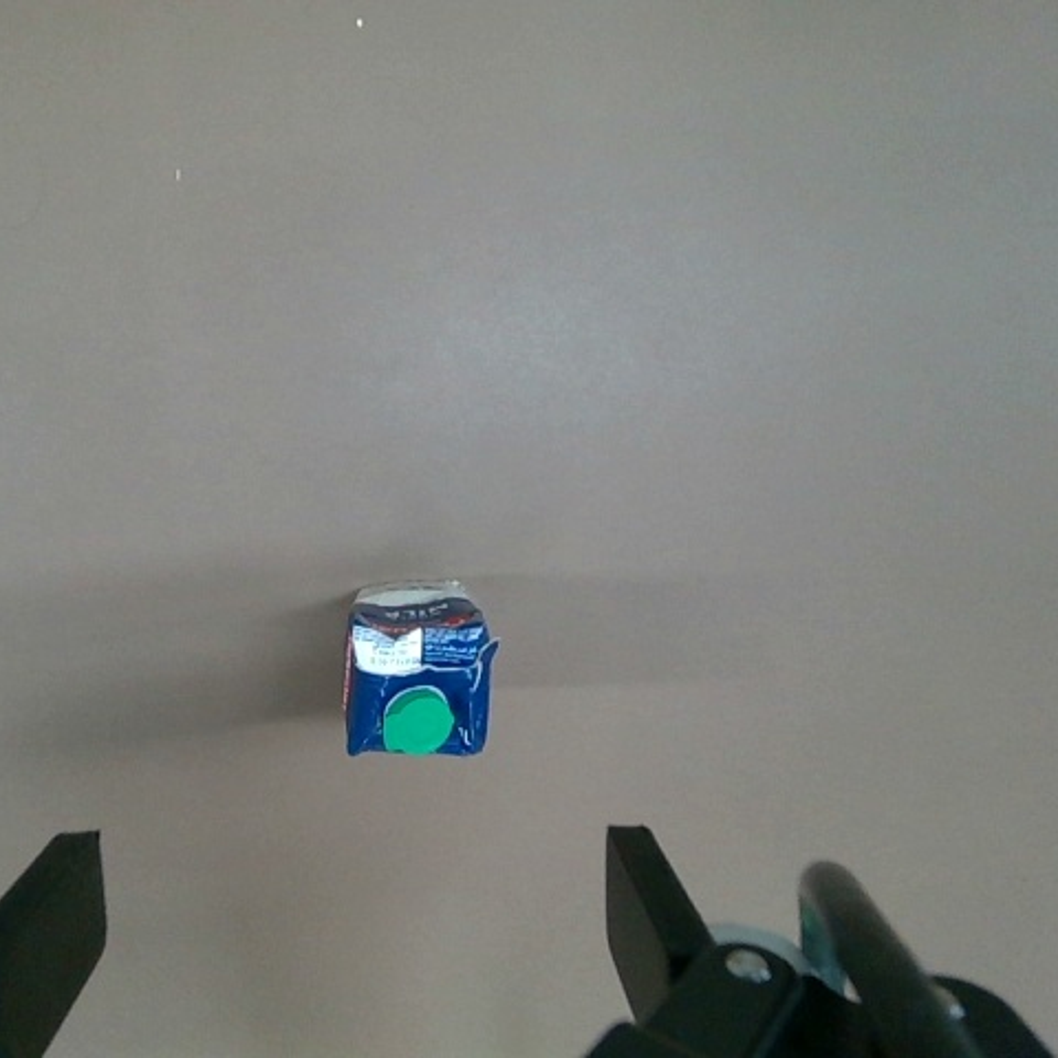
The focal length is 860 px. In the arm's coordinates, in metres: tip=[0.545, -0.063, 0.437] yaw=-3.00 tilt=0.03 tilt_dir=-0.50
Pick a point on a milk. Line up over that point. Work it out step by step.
Milk: pixel (419, 697)
Spot straight below the gripper: (405, 556)
Error right in the picture: about 0.011 m
Error up in the picture: about -0.042 m
Picture right, in the arm's axes = (cos(yaw), sin(yaw)) = (cos(-3.00), sin(-3.00)) = (-0.990, -0.141)
Picture up, in the arm's axes = (-sin(yaw), cos(yaw)) = (0.141, -0.990)
Move = error right * picture right + error up * picture up = 0.011 * (-0.990, -0.141) + (-0.042) * (0.141, -0.990) = (-0.017, 0.040) m
New position = tip + move = (0.545, -0.063) + (-0.017, 0.040) = (0.528, -0.023) m
Length of the move = sqrt((-0.017)^2 + 0.040^2) = 0.043 m
Lined up already (within 0.02 m)? 0.043 >= 0.02, so no
